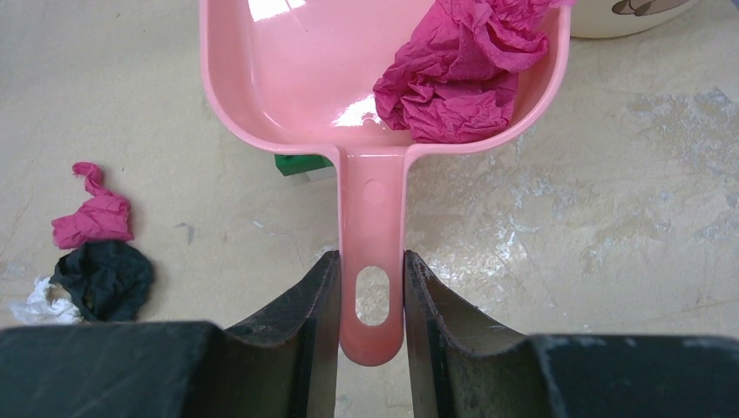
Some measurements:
point [116, 40] depth (from camera): 35.0 centimetres
distance from camera to point [305, 391]: 6.9 centimetres
point [94, 22] camera depth: 35.8 centimetres
point [220, 41]–point [116, 40] distance: 28.4 centimetres
point [468, 141] camera depth: 14.0 centimetres
real distance point [94, 22] to point [508, 213]: 41.8 centimetres
